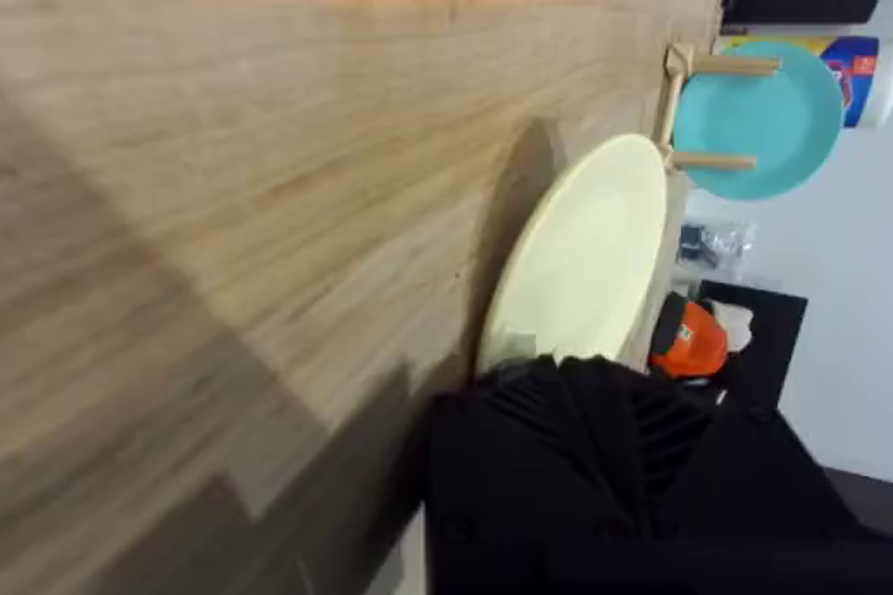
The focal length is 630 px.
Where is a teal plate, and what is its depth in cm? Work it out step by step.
Position in the image: (769, 119)
Edges: (758, 42), (758, 197)
Span in the image = 197 - 42 = 155 px
Actual span: about 11.3 cm
Depth = focal length * actual span / span in the image = 630 * 11.3 / 155 = 45.9 cm
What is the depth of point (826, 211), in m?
2.156
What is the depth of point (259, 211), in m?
0.089
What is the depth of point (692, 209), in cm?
245.6
